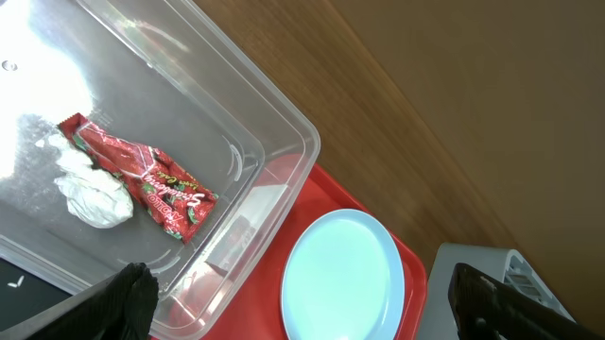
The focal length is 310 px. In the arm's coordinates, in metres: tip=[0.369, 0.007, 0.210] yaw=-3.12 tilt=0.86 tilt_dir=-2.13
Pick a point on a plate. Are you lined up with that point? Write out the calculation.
Plate: pixel (343, 288)
Going straight down, the gripper lands at: (169, 254)
Gap right in the picture ≈ 0.203 m
Gap up in the picture ≈ -0.042 m
Picture right, in the arm's axes = (cos(yaw), sin(yaw)) = (cos(-3.12), sin(-3.12)) = (-1.000, -0.022)
Picture up, in the arm's axes = (-sin(yaw), cos(yaw)) = (0.022, -1.000)
Move = gap right × picture right + gap up × picture up = 0.203 × (-1.000, -0.022) + (-0.042) × (0.022, -1.000) = (-0.204, 0.038) m
New position = tip + move = (0.369, 0.007) + (-0.204, 0.038) = (0.165, 0.045) m
Length of the move = √((-0.204)² + 0.038²) = 0.208 m
Lined up (within 0.02 m)? 0.208 ≥ 0.02, so no
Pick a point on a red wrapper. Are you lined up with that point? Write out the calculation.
Red wrapper: pixel (180, 202)
Going straight down, the gripper lands at: (169, 254)
Gap right in the picture ≈ 0.002 m
Gap up in the picture ≈ 0.045 m
Picture right, in the arm's axes = (cos(yaw), sin(yaw)) = (cos(-3.12), sin(-3.12)) = (-1.000, -0.022)
Picture up, in the arm's axes = (-sin(yaw), cos(yaw)) = (0.022, -1.000)
Move = gap right × picture right + gap up × picture up = 0.002 × (-1.000, -0.022) + 0.045 × (0.022, -1.000) = (-0.001, -0.045) m
New position = tip + move = (0.369, 0.007) + (-0.001, -0.045) = (0.368, -0.038) m
Length of the move = √((-0.001)² + (-0.045)²) = 0.045 m
Lined up (within 0.02 m)? 0.045 ≥ 0.02, so no
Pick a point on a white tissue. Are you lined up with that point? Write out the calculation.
White tissue: pixel (99, 202)
Going straight down, the gripper lands at: (169, 254)
Gap right in the picture ≈ -0.058 m
Gap up in the picture ≈ 0.038 m
Picture right, in the arm's axes = (cos(yaw), sin(yaw)) = (cos(-3.12), sin(-3.12)) = (-1.000, -0.022)
Picture up, in the arm's axes = (-sin(yaw), cos(yaw)) = (0.022, -1.000)
Move = gap right × picture right + gap up × picture up = -0.058 × (-1.000, -0.022) + 0.038 × (0.022, -1.000) = (0.059, -0.037) m
New position = tip + move = (0.369, 0.007) + (0.059, -0.037) = (0.428, -0.030) m
Length of the move = √(0.059² + (-0.037)²) = 0.070 m
Lined up (within 0.02 m)? 0.070 ≥ 0.02, so no
